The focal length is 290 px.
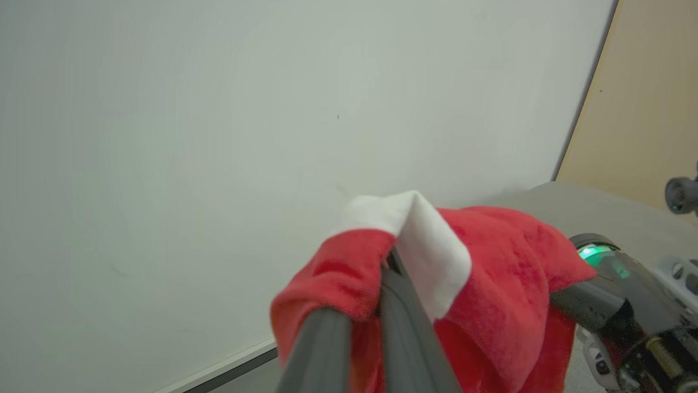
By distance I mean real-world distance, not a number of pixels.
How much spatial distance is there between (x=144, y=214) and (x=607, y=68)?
169.4cm

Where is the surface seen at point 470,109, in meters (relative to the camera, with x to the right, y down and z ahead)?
(0.367, -0.261, 0.863)

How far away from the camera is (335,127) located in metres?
0.607

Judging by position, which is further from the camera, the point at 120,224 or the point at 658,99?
the point at 658,99

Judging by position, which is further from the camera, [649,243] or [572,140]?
[572,140]

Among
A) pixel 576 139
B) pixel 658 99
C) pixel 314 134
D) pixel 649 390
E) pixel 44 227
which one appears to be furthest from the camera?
pixel 576 139

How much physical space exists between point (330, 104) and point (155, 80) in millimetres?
291

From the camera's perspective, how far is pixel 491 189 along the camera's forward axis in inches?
44.59

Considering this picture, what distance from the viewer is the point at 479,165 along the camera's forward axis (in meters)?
1.015

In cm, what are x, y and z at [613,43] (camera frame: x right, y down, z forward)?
(110.2, -64.1, 114.0)

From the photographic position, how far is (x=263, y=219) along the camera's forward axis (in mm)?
580

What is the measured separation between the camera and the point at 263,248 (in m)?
0.602

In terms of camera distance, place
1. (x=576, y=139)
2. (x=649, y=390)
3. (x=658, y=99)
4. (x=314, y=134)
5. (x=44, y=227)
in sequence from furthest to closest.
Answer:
(x=576, y=139), (x=658, y=99), (x=314, y=134), (x=44, y=227), (x=649, y=390)

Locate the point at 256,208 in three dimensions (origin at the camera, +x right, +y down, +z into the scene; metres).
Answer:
(-0.178, 0.023, 0.561)

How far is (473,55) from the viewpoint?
2.565 ft

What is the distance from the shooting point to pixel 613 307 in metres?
0.135

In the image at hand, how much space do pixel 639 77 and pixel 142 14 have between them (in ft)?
5.339

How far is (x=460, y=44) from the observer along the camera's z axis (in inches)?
28.98

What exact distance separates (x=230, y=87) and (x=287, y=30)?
136 millimetres

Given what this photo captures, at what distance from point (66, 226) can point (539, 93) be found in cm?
140.3

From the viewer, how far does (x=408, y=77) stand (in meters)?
0.680

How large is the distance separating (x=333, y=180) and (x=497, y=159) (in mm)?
738

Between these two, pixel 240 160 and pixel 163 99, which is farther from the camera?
pixel 240 160
